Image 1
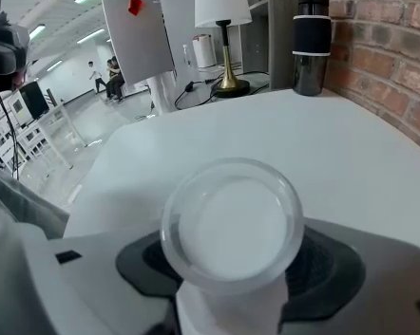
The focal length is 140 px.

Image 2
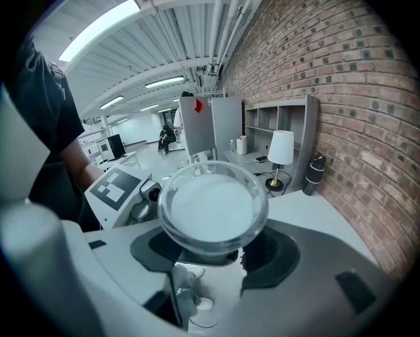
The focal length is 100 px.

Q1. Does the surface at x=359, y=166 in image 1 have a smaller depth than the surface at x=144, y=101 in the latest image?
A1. Yes

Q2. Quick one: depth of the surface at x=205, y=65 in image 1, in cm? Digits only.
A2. 84.7

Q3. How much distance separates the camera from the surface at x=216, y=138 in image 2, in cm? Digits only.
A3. 160.6

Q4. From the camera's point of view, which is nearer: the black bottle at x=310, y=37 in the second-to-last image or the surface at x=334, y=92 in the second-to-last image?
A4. black bottle at x=310, y=37 in the second-to-last image

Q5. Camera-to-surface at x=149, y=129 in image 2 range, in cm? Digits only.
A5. 470.7

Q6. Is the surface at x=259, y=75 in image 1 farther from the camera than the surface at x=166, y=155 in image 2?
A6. No

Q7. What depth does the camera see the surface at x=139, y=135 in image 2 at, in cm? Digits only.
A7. 473.1

